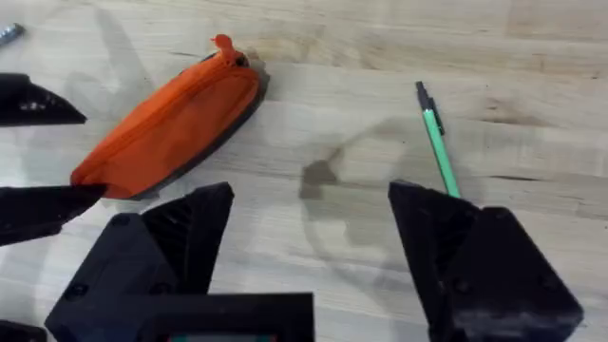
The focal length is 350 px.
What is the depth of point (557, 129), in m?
0.37
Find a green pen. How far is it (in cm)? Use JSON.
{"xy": [433, 124], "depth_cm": 37.8}
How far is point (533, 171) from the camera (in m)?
0.38
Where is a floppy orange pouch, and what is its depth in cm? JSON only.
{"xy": [182, 123], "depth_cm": 35.1}
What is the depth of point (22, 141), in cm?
46.0
